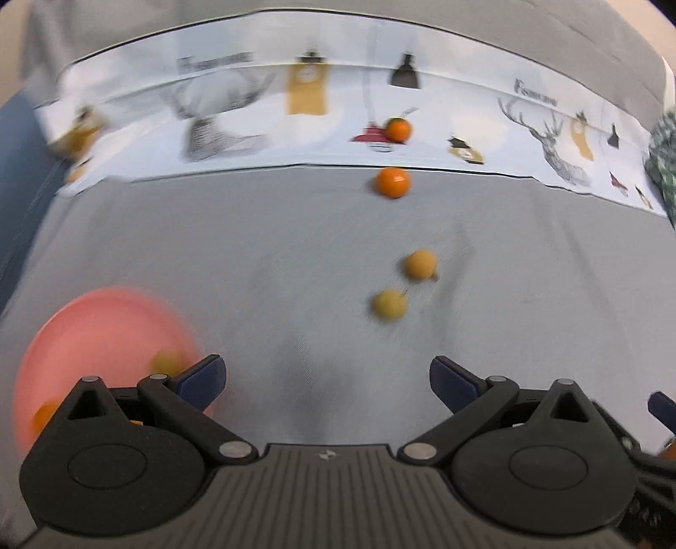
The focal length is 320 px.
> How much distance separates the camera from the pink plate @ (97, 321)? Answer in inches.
8.7 inches
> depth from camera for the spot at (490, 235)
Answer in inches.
13.0 inches
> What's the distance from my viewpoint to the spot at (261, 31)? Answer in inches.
13.3 inches
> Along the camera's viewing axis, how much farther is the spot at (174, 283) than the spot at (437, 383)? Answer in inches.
5.5 inches
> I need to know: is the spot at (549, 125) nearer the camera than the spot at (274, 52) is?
No
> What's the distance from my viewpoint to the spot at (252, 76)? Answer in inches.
15.3 inches
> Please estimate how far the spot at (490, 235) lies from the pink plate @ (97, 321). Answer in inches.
16.5 inches
